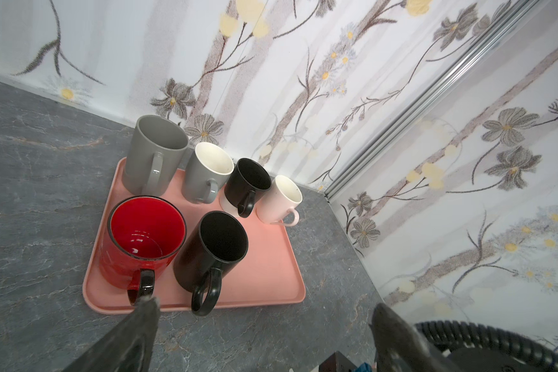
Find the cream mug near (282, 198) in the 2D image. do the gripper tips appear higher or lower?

Lower.

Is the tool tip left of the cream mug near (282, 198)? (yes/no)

Yes

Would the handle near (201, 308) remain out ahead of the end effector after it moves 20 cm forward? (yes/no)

No

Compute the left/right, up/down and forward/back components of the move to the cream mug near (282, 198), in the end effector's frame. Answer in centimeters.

Right 4 cm, down 14 cm, forward 35 cm.

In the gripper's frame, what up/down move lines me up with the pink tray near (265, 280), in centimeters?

Down 25 cm.

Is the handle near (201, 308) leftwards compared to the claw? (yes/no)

Yes

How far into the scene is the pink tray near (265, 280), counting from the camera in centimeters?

About 43 cm.

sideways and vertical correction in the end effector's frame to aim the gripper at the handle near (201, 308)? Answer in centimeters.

Left 8 cm, down 16 cm.

